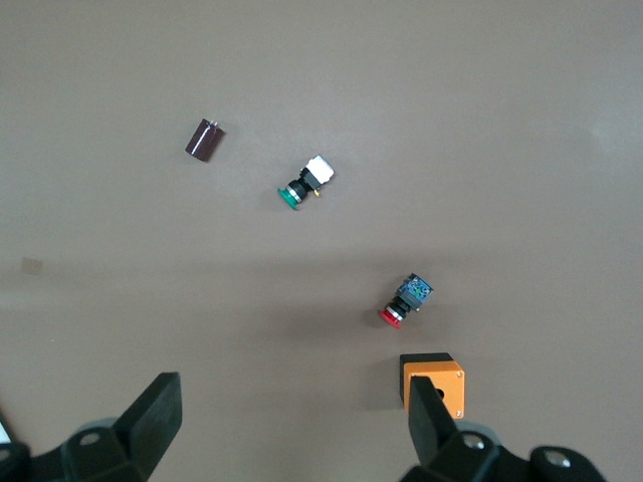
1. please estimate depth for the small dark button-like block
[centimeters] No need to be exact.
52
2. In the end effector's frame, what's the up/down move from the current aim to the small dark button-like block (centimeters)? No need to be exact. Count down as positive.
-16
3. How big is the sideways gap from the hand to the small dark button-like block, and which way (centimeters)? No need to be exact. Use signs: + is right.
-14
